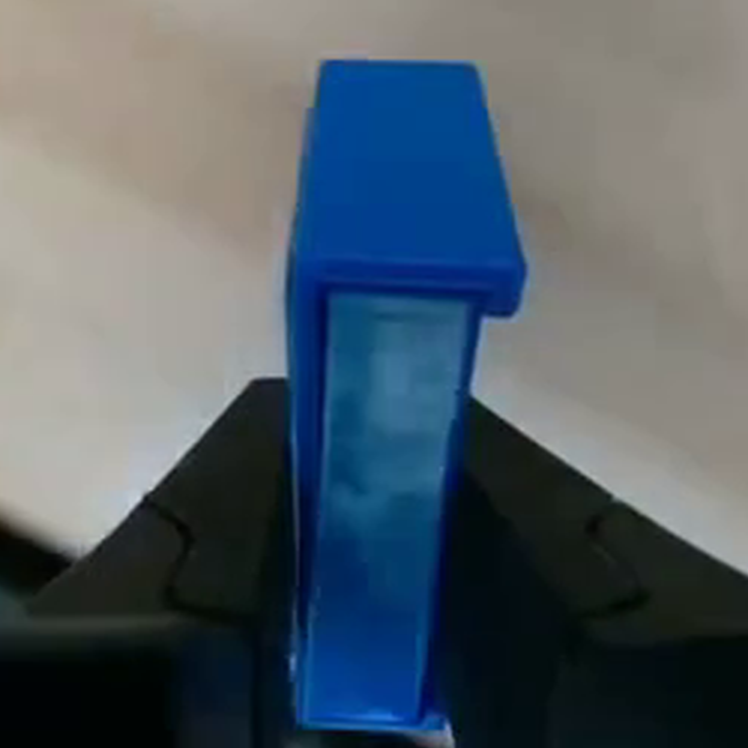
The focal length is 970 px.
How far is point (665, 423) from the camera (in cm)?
13.7
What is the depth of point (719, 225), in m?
0.12
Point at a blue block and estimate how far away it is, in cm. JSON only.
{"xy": [399, 351], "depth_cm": 7.3}
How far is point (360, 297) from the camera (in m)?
0.07
